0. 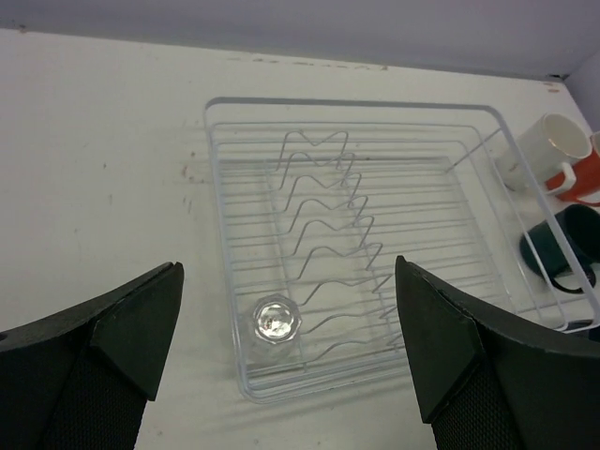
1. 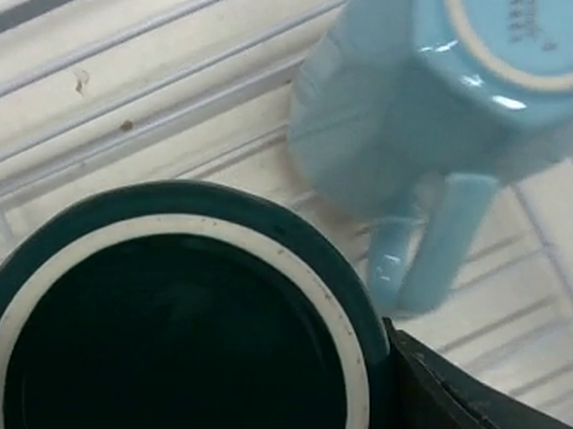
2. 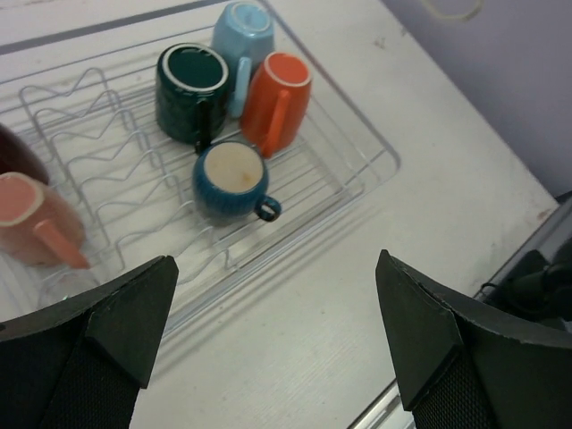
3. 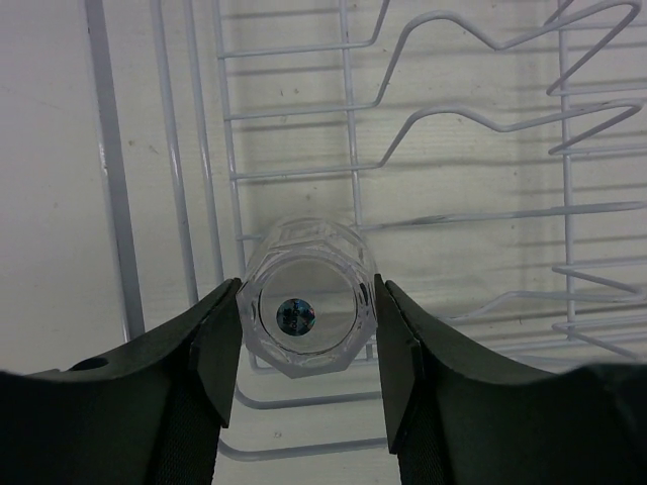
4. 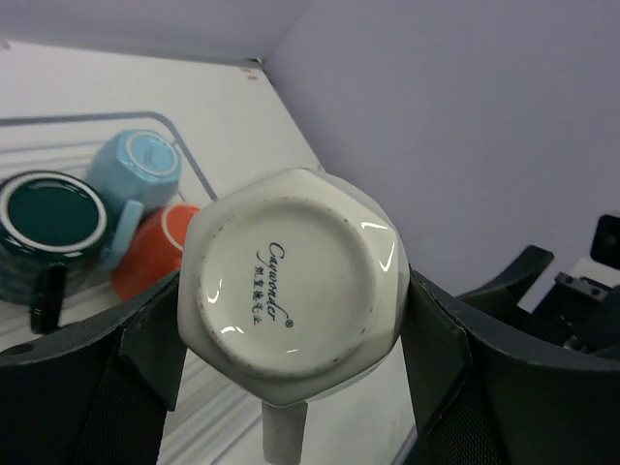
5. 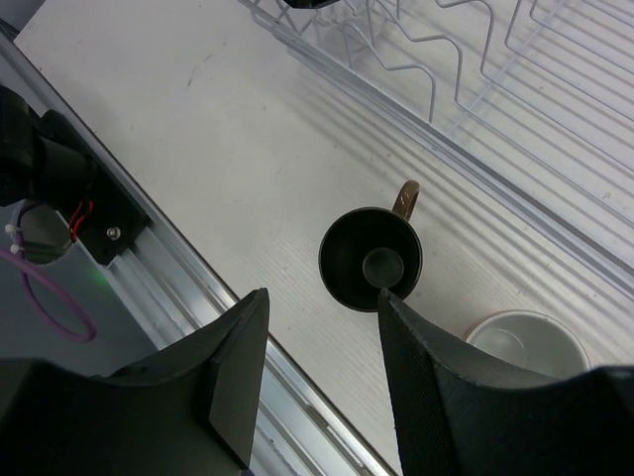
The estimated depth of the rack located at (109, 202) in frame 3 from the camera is 21.9 centimeters.
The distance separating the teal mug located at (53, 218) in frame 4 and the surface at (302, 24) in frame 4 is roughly 66.2 centimeters.
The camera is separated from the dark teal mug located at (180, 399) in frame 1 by 11.8 centimeters.
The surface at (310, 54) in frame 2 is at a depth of 59.7 centimeters.
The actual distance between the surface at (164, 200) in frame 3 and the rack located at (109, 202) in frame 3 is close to 3.1 centimeters.
